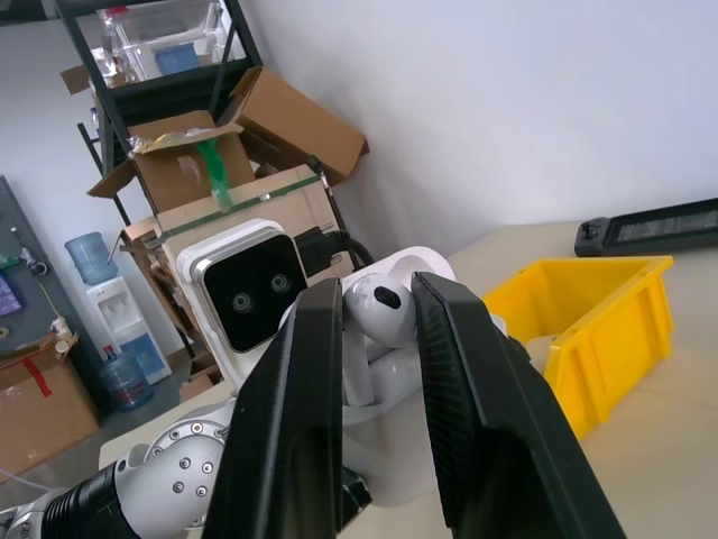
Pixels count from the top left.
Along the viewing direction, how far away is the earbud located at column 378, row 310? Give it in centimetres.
The camera is 9.2 centimetres from the earbud located at column 378, row 310.

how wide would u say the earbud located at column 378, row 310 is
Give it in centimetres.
It measures about 1.3 centimetres.

